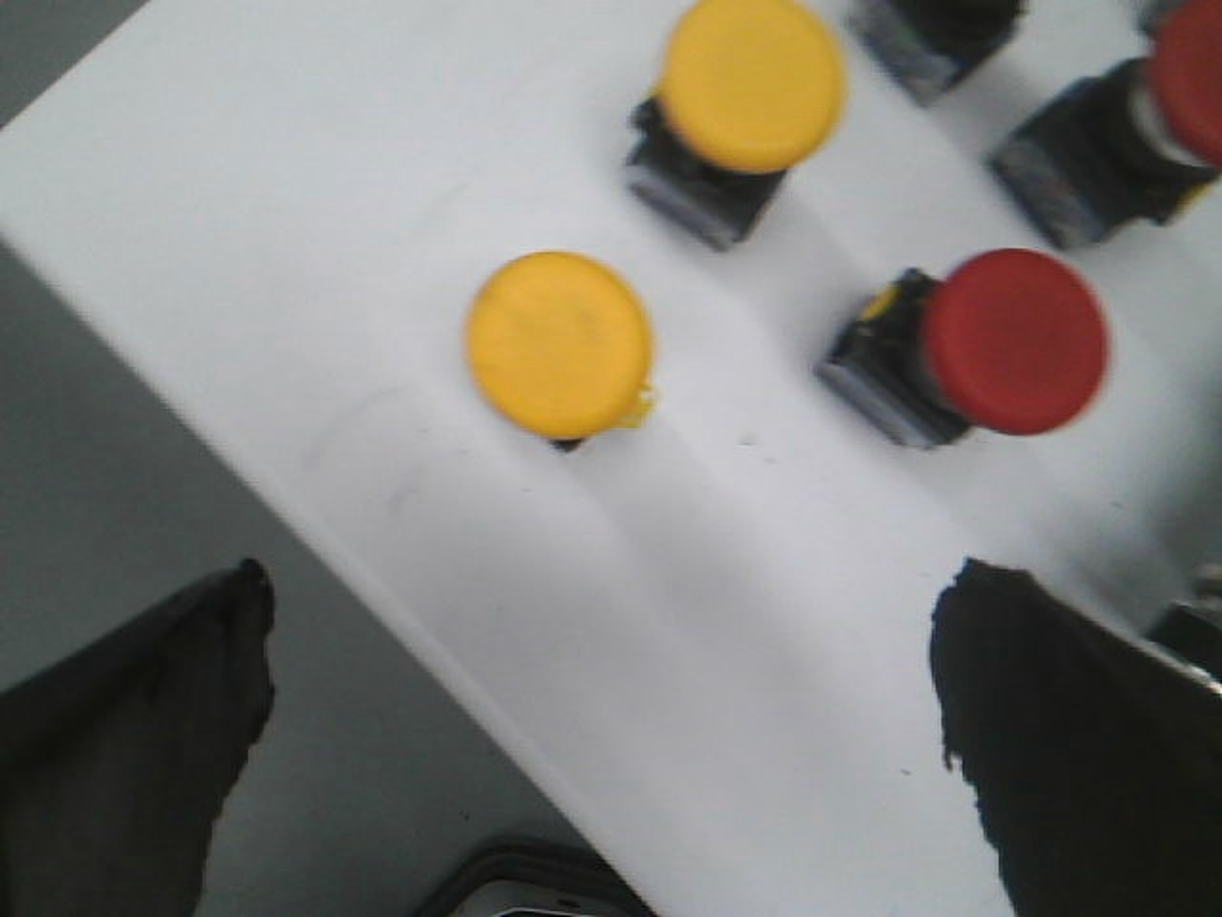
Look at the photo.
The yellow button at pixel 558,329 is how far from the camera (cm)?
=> 18.5 cm
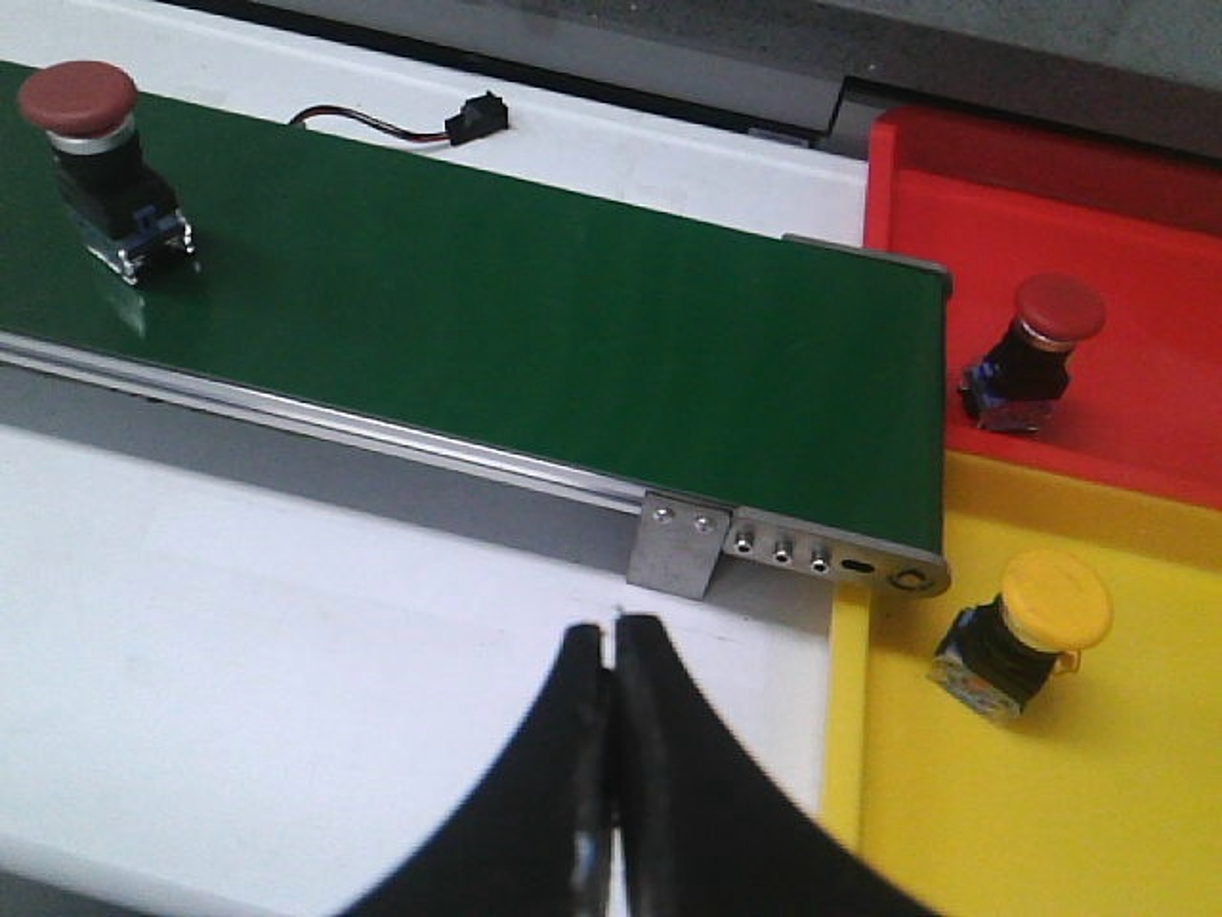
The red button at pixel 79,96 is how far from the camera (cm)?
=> 32.4 cm
